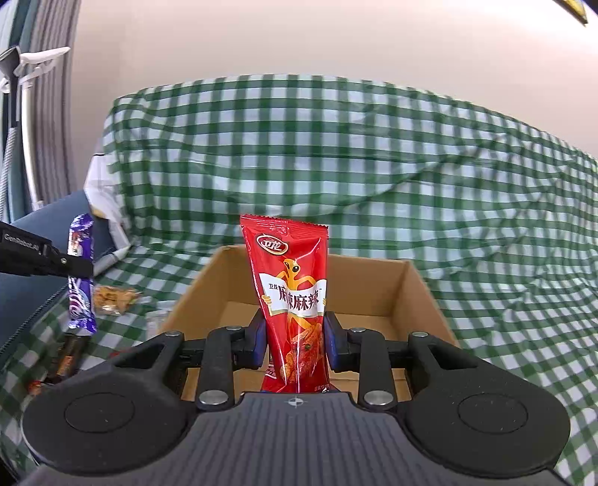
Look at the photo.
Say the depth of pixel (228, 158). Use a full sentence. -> The range from the camera to pixel (228, 158) is 24.5 in.
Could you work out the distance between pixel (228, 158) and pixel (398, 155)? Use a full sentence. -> The segment joining pixel (228, 158) and pixel (398, 155) has a length of 15.9 in.
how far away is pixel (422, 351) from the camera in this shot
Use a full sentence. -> Relative to the camera, pixel (422, 351) sits at a depth of 3.0 in.
